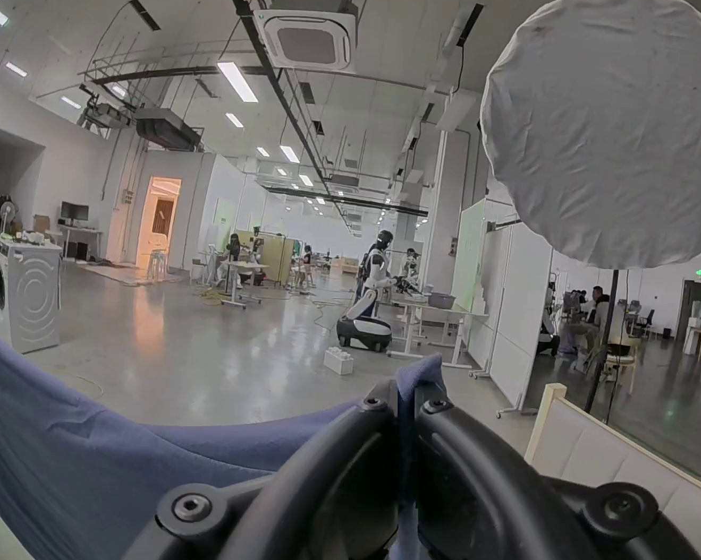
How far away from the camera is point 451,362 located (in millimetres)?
3462

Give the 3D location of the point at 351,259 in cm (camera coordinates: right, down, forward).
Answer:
(0.7, -45.6, 687.0)

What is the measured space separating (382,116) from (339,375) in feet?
19.202

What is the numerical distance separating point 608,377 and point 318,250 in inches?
244.42

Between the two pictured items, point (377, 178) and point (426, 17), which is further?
point (377, 178)

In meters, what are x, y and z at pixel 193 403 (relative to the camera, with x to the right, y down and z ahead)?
(-1.190, 0.910, 1.962)

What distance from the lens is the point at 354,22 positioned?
207.3cm

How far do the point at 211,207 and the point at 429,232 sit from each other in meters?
4.964

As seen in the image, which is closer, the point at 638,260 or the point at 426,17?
the point at 638,260

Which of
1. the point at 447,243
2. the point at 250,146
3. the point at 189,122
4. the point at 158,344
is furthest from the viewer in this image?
the point at 250,146

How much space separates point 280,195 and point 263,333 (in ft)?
14.163

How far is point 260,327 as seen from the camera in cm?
424.4

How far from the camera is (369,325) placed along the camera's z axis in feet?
12.602

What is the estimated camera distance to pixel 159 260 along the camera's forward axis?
5795 millimetres

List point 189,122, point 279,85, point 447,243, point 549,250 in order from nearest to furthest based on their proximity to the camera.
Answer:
point 549,250
point 279,85
point 447,243
point 189,122

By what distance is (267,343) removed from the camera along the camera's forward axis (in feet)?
11.915

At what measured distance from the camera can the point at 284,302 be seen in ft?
19.513

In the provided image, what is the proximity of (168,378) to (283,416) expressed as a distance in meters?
1.073

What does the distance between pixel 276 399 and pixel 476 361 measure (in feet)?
8.152

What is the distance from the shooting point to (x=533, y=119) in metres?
0.610

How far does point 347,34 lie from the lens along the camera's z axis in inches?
88.96

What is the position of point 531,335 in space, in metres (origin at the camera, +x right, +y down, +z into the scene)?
(1.479, 0.496, 2.177)

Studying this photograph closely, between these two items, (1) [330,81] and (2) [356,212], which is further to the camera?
(2) [356,212]
